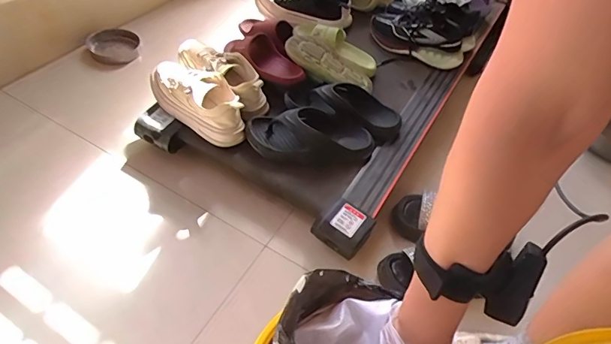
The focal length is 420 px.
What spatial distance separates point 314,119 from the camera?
0.953m

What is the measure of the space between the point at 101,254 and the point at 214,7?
1.052 metres

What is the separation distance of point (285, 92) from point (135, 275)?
0.522m

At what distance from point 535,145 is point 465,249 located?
0.332 feet

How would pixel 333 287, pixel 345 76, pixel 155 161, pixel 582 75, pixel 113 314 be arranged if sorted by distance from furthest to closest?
1. pixel 345 76
2. pixel 155 161
3. pixel 113 314
4. pixel 333 287
5. pixel 582 75

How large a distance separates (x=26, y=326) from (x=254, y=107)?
60.1 cm

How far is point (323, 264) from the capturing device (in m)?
0.867

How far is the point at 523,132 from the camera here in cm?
26.8

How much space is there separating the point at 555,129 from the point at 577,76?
0.116ft

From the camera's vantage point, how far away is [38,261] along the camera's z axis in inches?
30.75

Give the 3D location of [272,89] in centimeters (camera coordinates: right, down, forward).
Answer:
(-7.8, -19.2, 98.4)

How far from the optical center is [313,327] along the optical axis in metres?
0.500

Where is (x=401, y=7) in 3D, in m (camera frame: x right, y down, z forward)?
(0.318, -0.547, 1.395)

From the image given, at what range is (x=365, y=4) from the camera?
4.377 ft

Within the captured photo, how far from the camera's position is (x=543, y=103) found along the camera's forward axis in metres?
0.255

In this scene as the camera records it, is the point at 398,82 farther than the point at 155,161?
Yes

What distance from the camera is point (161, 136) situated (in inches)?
36.78

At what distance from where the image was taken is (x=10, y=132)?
3.375 ft

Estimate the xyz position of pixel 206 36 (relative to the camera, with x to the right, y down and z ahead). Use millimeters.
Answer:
(-360, -495, 1533)

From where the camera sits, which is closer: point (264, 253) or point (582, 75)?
point (582, 75)

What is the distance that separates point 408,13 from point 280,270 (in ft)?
2.776

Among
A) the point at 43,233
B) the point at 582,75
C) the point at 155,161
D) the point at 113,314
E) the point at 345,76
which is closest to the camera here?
the point at 582,75

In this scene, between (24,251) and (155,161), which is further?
(155,161)
